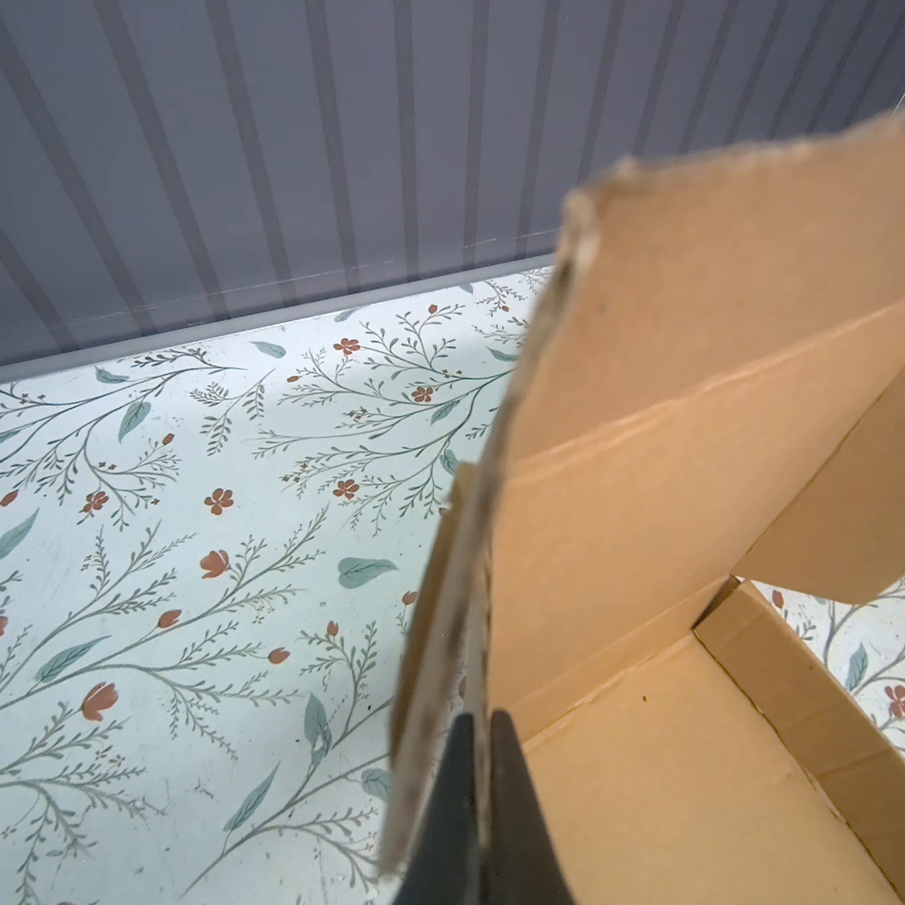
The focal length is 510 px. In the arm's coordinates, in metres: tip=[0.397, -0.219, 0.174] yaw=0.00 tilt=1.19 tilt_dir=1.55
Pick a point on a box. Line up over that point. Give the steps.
Box: at (823, 438)
Going straight down, the gripper lands at: (458, 850)
Error right in the picture ≈ 0.103 m
Error up in the picture ≈ 0.077 m
Picture right, in the arm's axes = (cos(yaw), sin(yaw)) = (cos(0.00), sin(0.00)) = (1.000, 0.000)
Picture up, in the arm's axes = (-sin(yaw), cos(yaw)) = (0.000, 1.000)
Move = error right · picture right + error up · picture up = 0.103 · (1.000, 0.000) + 0.077 · (0.000, 1.000) = (0.103, 0.077) m
New position = tip + move = (0.397, -0.219) + (0.103, 0.077) = (0.500, -0.142) m
Length of the move = √(0.103² + 0.077²) = 0.129 m
Already lined up (within 0.02 m)? 0.129 ≥ 0.02, so no
